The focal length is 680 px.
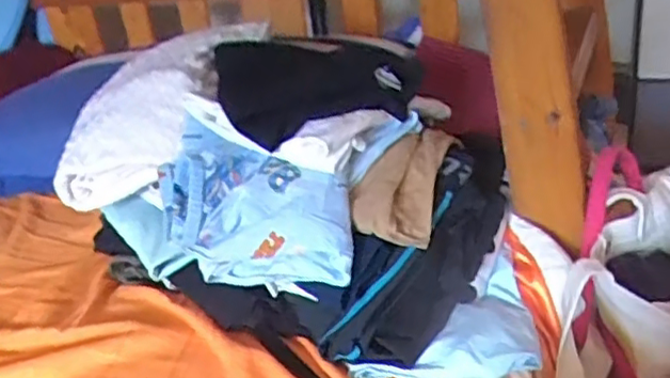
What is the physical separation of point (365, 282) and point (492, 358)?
0.404ft

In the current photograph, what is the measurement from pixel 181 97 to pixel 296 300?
0.221m

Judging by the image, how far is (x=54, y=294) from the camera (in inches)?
29.56

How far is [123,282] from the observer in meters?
0.756

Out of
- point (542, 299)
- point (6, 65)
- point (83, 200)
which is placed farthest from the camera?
point (6, 65)

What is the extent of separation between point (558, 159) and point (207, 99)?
34.9 cm

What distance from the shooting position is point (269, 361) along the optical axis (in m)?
0.594

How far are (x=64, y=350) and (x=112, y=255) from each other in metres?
0.161

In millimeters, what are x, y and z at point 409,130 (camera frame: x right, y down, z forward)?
(71, -55, 650)

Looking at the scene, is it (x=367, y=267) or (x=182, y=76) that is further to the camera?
(x=182, y=76)

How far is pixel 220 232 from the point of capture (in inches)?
23.47

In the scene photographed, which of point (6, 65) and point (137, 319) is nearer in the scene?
point (137, 319)

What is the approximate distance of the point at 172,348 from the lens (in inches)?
25.39

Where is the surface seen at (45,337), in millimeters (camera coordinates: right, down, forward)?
(-283, 145, 669)

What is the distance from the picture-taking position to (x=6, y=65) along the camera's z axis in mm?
1476

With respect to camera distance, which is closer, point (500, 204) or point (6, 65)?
point (500, 204)

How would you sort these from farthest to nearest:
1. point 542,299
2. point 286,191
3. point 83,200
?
point 83,200 > point 542,299 > point 286,191

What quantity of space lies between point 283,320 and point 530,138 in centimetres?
28.5

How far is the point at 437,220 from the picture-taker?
0.626 m

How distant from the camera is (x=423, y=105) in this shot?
0.723 metres

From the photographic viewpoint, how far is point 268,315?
2.118 feet

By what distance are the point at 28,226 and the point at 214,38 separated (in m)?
0.383

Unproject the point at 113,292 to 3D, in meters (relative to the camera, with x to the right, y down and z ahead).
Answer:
(-0.243, 0.113, 0.750)
